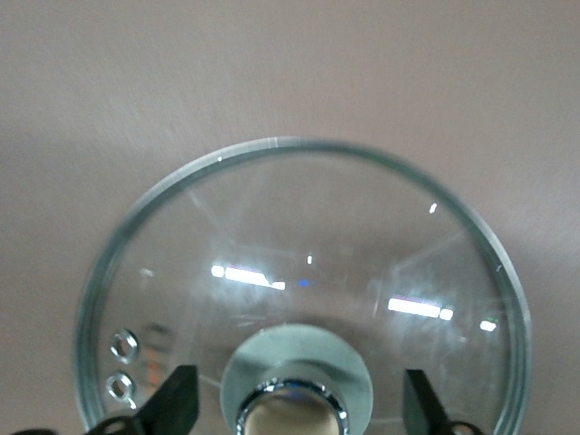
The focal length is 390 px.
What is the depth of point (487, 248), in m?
0.21
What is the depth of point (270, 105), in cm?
20.1
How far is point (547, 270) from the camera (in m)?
0.21
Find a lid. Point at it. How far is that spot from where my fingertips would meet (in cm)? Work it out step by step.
Where the fingertips would meet: pixel (300, 393), depth ≈ 16.4 cm
Lid: pixel (272, 234), depth ≈ 20.8 cm
Ahead = object depth − fingertip depth = 20.8 − 16.4 = 4.4 cm
Right of the fingertips ≈ -1.8 cm
Down from the fingertips ≈ -6.9 cm
Straight-line distance = √(ahead² + right² + down²) = √(4.4² + (-1.8)² + (-6.9)²) = 8.4 cm
